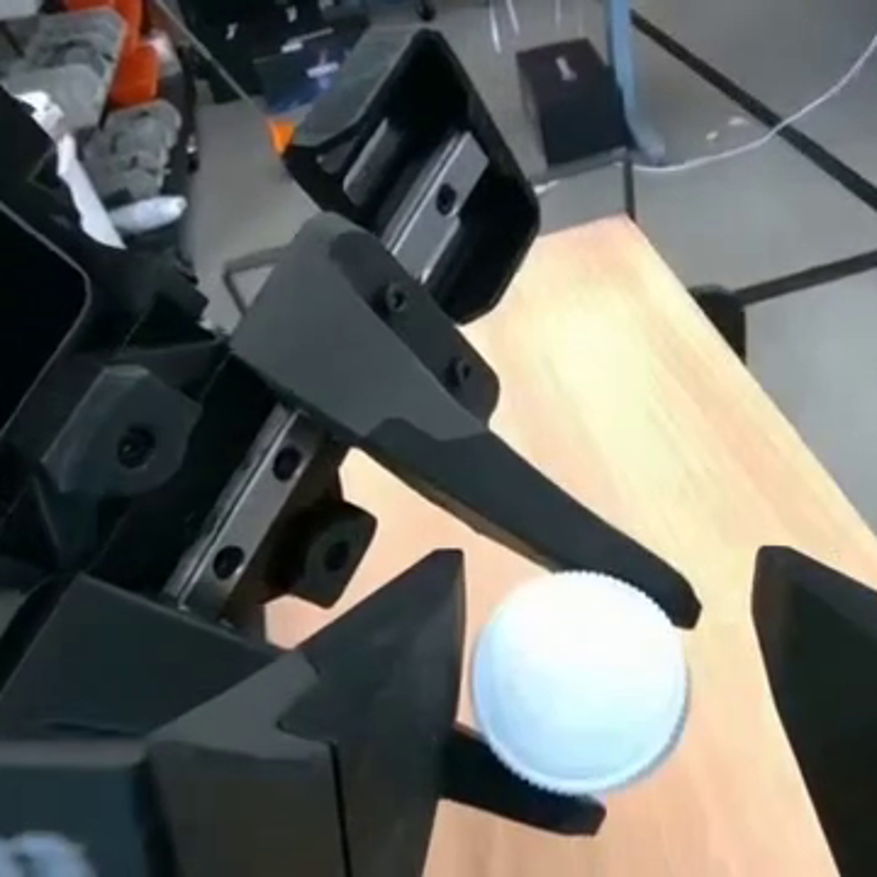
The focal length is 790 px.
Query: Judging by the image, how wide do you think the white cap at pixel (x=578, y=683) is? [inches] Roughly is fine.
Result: 1
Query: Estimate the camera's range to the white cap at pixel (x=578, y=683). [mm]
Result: 96
